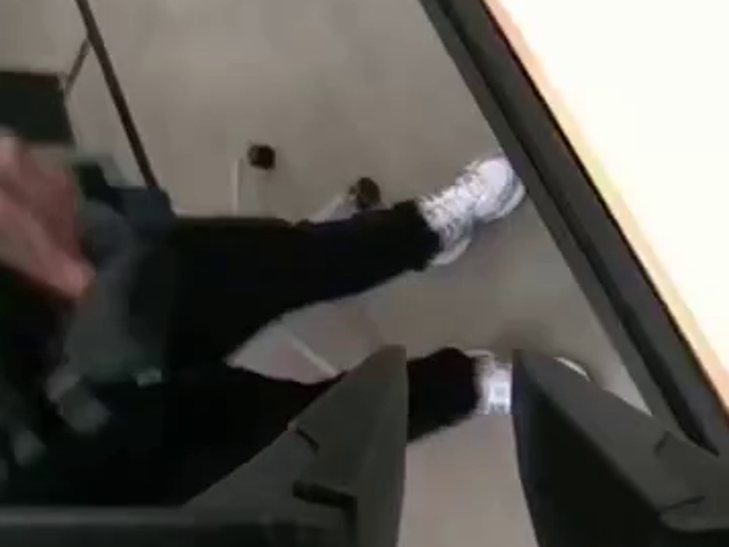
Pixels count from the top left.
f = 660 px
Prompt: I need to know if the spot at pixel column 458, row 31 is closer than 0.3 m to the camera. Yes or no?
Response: Yes

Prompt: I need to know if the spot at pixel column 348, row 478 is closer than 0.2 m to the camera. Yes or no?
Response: Yes

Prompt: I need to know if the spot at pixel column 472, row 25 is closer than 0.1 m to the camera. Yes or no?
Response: No

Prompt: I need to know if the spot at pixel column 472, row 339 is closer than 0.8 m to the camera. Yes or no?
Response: No

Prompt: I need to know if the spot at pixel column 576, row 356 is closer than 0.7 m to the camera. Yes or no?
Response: No

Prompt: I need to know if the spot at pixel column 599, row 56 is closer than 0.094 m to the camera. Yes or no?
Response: No

